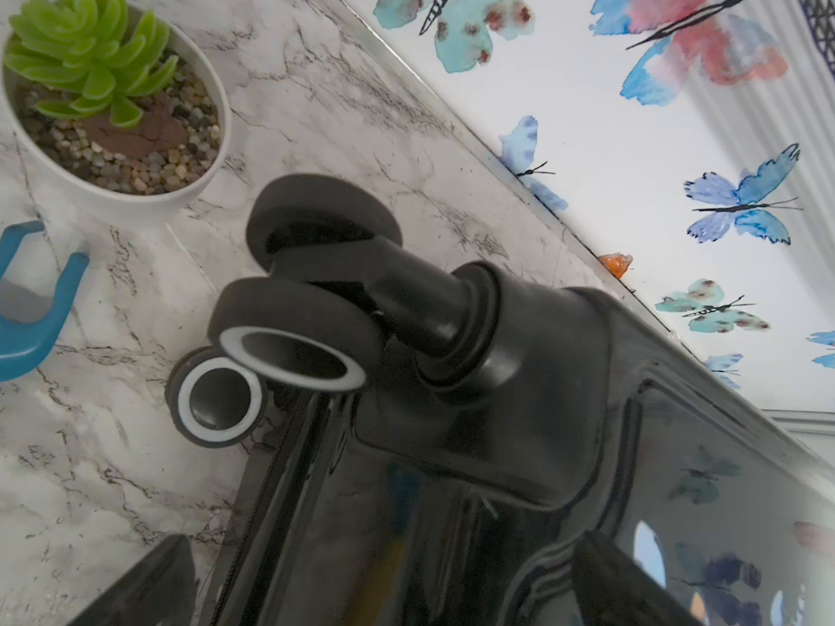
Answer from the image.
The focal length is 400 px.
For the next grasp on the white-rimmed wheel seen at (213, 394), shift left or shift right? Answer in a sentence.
Relative to my fingers, the white-rimmed wheel seen at (213, 394) is on my left.
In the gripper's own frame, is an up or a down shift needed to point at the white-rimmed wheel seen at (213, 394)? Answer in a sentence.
To aim directly at the white-rimmed wheel seen at (213, 394), the end effector must shift, in its own frame, down.
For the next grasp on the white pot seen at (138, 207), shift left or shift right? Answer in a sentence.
Relative to my fingers, the white pot seen at (138, 207) is on my left.
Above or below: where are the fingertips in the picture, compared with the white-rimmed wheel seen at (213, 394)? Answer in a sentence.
In the picture, the fingertips are below the white-rimmed wheel seen at (213, 394).
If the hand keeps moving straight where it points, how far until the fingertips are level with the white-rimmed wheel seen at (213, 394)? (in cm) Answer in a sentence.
The gripper's remaining advance to be level with the white-rimmed wheel seen at (213, 394) is 14.4 centimeters.
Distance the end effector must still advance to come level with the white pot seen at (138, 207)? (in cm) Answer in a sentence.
The white pot seen at (138, 207) lies ahead of the gripper tips, along the gripper axis, by 13.5 centimeters.
